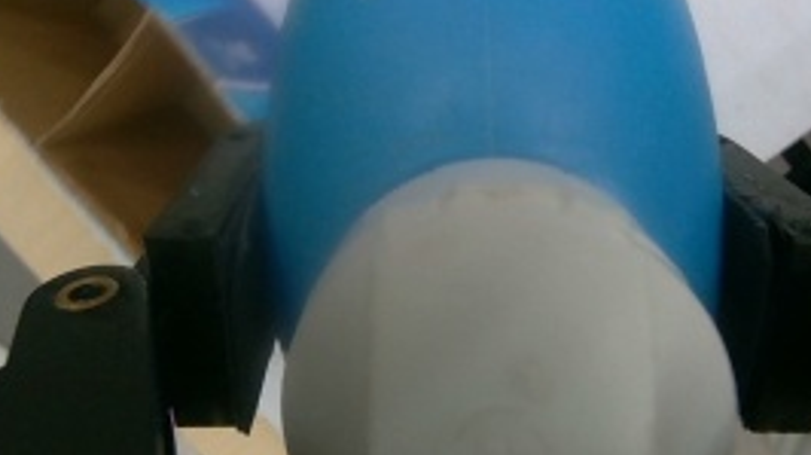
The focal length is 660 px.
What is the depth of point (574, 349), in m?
0.055
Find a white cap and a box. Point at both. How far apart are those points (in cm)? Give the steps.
White cap: at (510, 380), depth ≈ 5.5 cm
Box: at (108, 32), depth ≈ 47.8 cm
Offset across the image ≈ 24.6 cm
Depth offset = 47.8 − 5.5 = 42.3 cm
Straight-line distance = √(offset across the image² + depth offset²) = √(24.6² + 42.3²) = 48.9 cm
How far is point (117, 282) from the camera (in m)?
0.073
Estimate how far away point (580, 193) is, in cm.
6.4
